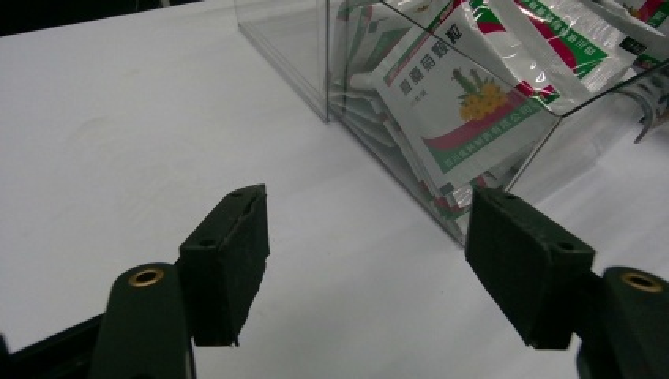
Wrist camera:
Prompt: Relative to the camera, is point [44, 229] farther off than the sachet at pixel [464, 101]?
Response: yes

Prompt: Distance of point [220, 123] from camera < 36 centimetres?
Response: yes

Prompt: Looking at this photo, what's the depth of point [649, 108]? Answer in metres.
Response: Somewhere near 0.132 metres.

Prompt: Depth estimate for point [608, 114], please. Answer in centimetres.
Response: 15.3 centimetres, roughly.

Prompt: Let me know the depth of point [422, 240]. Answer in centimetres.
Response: Maybe 20.0 centimetres.

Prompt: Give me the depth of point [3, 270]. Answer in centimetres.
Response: 18.0 centimetres from the camera.

